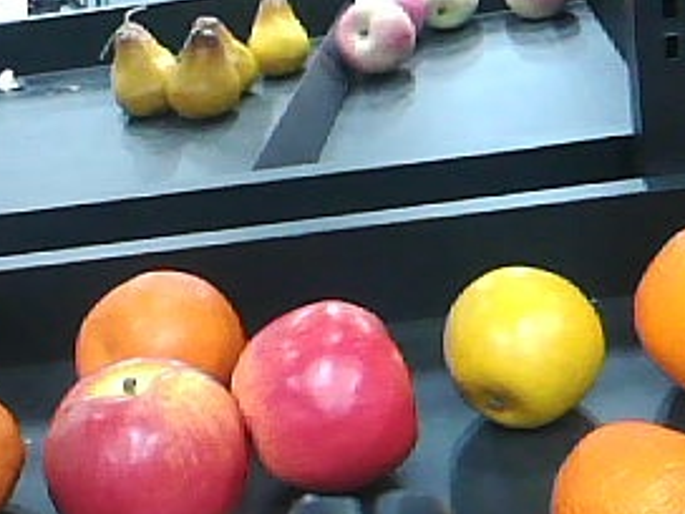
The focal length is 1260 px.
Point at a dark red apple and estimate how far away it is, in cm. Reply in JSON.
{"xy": [321, 381], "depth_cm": 58.7}
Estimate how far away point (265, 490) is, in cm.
62.7
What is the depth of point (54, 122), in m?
1.321
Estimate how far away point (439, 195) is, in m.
0.900
